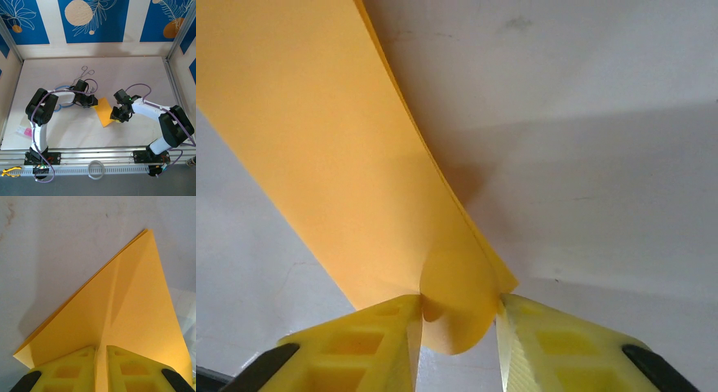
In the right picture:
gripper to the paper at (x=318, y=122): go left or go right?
left

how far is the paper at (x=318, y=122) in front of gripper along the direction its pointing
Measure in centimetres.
3

